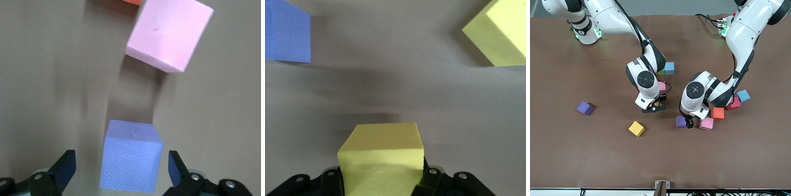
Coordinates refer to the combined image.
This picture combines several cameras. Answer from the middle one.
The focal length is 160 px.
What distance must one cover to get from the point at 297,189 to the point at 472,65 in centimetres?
21.1

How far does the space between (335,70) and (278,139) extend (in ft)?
0.46

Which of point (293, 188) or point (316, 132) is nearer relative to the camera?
point (293, 188)

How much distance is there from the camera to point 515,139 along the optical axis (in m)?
0.21

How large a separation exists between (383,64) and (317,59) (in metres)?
0.09

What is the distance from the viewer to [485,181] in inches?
8.85

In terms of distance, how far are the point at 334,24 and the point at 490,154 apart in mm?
272

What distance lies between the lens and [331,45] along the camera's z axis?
0.20 m

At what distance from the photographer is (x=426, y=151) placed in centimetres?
22.2

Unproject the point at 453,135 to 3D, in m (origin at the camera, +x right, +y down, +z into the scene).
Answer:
(0.078, 0.051, 0.216)

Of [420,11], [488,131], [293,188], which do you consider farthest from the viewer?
[488,131]

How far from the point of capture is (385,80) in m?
0.21

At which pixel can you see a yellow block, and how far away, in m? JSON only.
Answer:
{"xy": [381, 159], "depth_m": 0.110}

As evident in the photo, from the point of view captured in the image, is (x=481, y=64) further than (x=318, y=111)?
No

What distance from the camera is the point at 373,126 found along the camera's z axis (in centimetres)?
15.9

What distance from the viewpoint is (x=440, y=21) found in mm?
192

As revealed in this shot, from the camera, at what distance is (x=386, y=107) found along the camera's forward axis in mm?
215

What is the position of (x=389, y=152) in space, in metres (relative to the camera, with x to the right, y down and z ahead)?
(-0.005, 0.037, 0.109)
